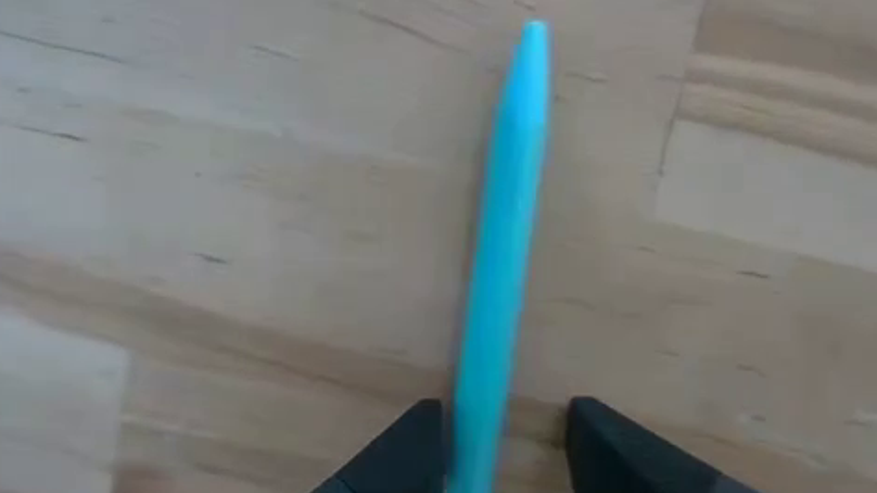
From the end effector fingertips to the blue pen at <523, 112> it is 2.1in.
